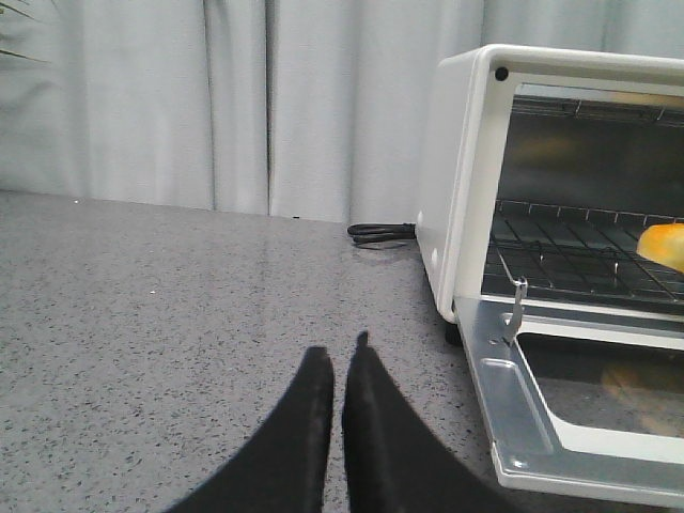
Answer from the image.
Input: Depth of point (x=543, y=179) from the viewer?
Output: Point (x=543, y=179) sits about 20.3 inches away.
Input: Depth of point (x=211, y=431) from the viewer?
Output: Point (x=211, y=431) sits about 10.7 inches away.
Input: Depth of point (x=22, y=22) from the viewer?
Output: Point (x=22, y=22) sits about 25.1 inches away.
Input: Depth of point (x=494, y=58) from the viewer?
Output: Point (x=494, y=58) sits about 11.9 inches away.
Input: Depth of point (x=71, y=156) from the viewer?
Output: Point (x=71, y=156) sits about 26.8 inches away.
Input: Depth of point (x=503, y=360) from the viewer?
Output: Point (x=503, y=360) sits about 11.4 inches away.
